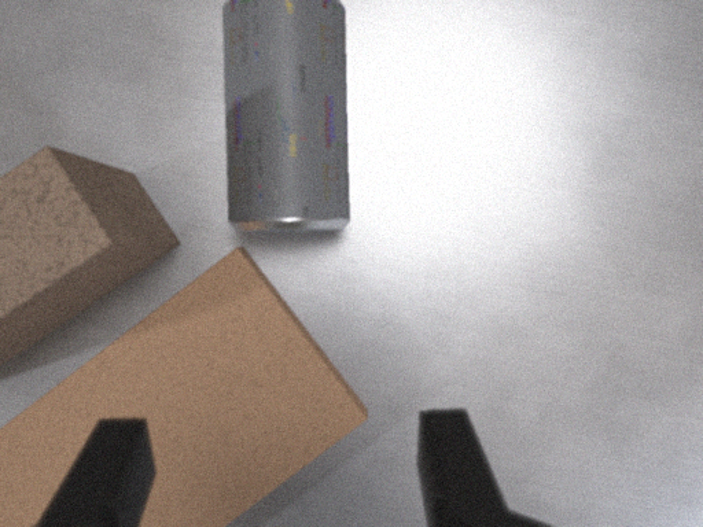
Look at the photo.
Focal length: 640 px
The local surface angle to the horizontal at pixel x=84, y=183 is 90 degrees.
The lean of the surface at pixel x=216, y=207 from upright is 90 degrees.
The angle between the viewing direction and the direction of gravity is 2 degrees.
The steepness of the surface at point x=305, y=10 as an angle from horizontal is 25 degrees.
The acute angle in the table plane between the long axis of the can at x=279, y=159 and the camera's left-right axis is 89 degrees.
